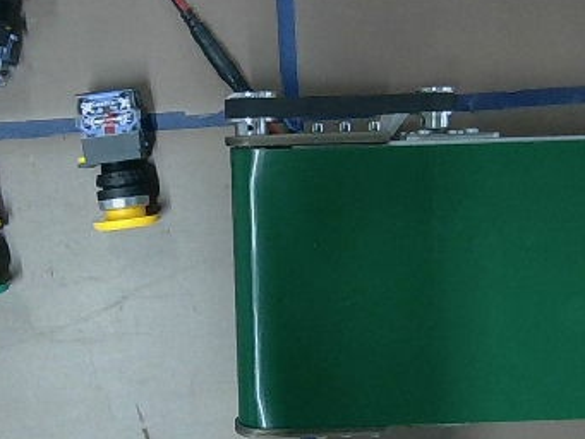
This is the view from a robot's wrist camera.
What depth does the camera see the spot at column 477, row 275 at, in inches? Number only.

17

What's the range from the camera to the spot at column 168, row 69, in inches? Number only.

18

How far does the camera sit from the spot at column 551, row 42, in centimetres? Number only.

48

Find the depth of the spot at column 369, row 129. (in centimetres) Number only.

41

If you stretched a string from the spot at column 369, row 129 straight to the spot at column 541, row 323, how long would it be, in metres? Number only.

0.14

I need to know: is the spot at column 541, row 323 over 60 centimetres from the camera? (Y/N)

N

